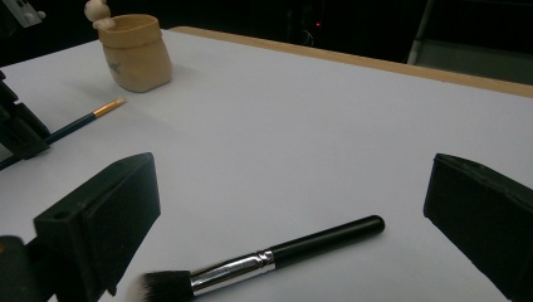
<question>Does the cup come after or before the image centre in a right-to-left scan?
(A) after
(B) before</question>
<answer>(A)</answer>
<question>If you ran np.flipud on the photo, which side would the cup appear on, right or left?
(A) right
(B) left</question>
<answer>(B)</answer>
